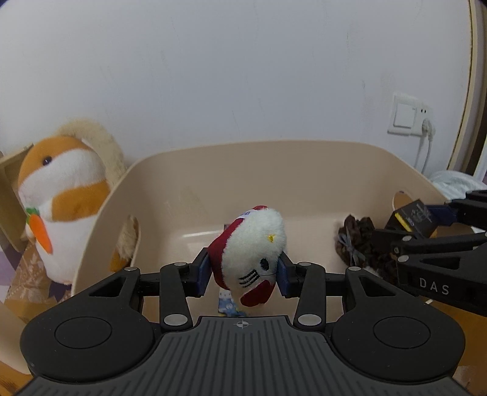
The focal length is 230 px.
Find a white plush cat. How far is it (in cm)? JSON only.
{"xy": [253, 253], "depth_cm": 12.3}
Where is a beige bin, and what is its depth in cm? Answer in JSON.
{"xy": [195, 182], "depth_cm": 25.3}
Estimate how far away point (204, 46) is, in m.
0.254
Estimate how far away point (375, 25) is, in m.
0.261
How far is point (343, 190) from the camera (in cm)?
28.4
